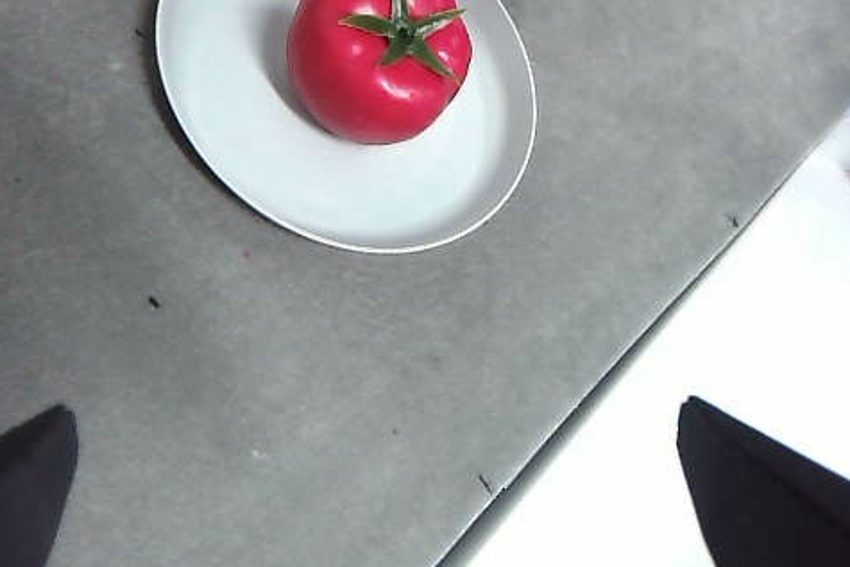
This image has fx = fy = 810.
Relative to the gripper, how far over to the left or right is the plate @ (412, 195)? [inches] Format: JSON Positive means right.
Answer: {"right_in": 0.6}
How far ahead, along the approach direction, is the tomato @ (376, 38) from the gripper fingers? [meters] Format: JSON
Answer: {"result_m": 0.236}
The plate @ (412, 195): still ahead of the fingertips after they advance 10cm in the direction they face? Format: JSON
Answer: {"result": true}
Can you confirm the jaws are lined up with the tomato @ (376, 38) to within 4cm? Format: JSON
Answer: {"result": true}
